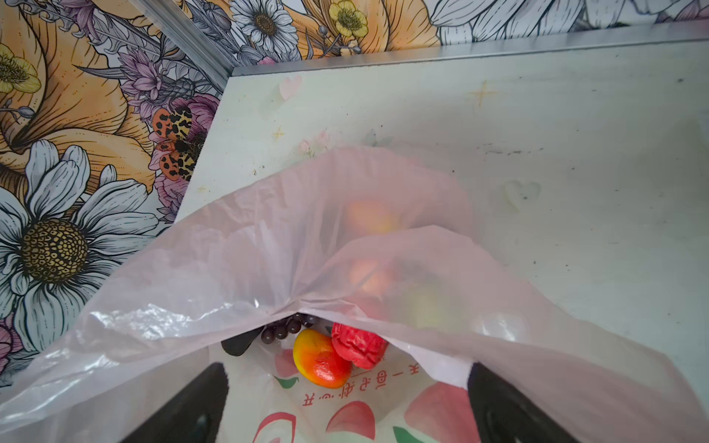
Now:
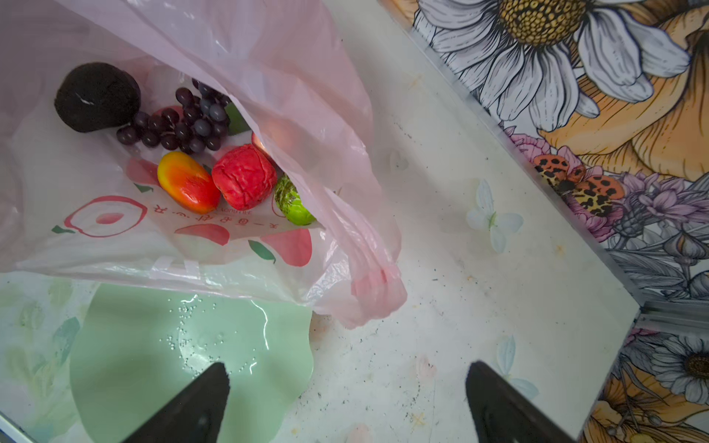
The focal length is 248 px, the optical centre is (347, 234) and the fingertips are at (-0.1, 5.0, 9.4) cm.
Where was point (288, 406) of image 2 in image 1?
out of view
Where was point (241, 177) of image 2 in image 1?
[357, 339]
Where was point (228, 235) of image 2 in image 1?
[373, 417]
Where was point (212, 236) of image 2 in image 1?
[358, 425]
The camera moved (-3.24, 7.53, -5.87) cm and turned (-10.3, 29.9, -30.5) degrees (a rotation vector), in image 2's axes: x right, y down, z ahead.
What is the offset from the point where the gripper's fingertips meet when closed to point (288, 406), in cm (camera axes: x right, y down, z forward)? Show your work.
Same point in image 1: out of view, so can't triangulate
Estimated depth: about 26.1 cm
Right of the camera: about -6.1 cm
Down from the camera: about 16.8 cm
From the fingertips = (right, down, depth) - fingertips = (-6.1, 16.8, 26.1) - (-0.1, 5.0, 9.4) = (-6.0, 11.8, 16.7) cm
Would closing now pinch that exact spot? no
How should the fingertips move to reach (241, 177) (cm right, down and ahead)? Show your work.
Same point in image 1: (357, 339)
Lens distortion: small, but non-square pixels can throw off triangulation
Estimated depth: about 28.4 cm
Right of the camera: about -12.1 cm
Down from the camera: about -6.1 cm
From the fingertips = (right, down, depth) - fingertips = (-12.1, -6.1, 28.4) - (-0.1, 5.0, 9.4) = (-12.0, -11.1, 19.0) cm
Would closing now pinch that exact spot? no
